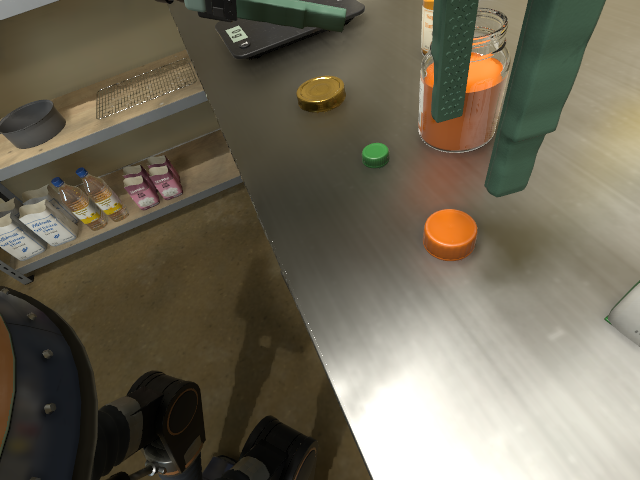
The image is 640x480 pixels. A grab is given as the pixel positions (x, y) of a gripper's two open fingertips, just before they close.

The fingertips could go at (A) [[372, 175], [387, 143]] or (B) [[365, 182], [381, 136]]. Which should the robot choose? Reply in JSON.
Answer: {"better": "B", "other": "blocked"}

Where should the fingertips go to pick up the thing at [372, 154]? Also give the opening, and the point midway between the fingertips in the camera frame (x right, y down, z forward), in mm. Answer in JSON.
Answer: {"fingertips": [[351, 145], [402, 171]], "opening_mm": 67, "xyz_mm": [55, -82, 357]}

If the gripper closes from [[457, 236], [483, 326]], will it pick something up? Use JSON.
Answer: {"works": false, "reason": "finger_hits_object"}

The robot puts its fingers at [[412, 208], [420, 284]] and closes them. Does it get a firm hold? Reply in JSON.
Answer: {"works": false, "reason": "slips"}

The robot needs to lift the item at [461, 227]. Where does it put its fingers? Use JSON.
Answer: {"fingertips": [[409, 234], [489, 245]]}

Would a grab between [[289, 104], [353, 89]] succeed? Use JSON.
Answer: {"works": true}

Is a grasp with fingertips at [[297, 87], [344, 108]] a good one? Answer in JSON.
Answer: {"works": true}

